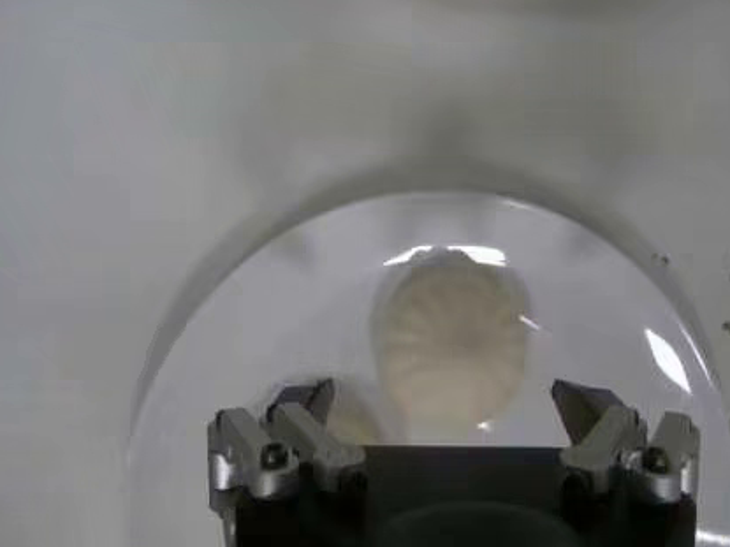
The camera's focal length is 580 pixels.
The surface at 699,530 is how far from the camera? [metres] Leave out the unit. 0.296
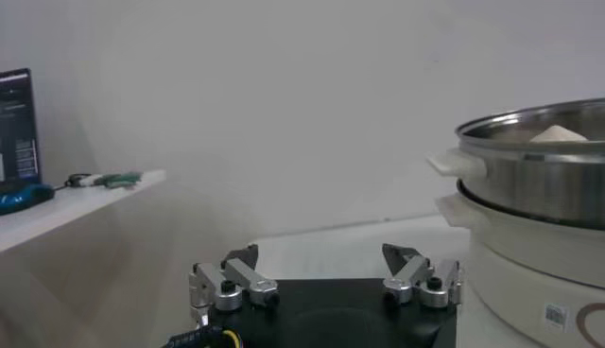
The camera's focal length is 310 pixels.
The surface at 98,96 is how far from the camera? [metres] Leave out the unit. 0.693
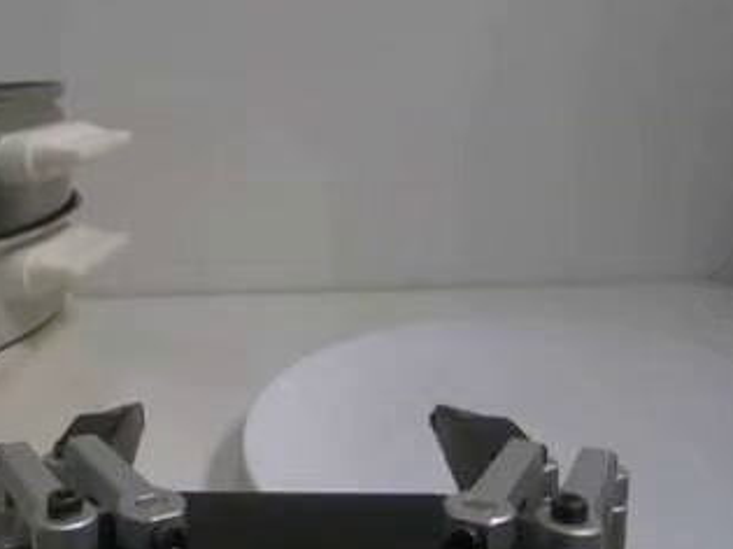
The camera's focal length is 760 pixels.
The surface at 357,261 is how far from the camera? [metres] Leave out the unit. 0.741
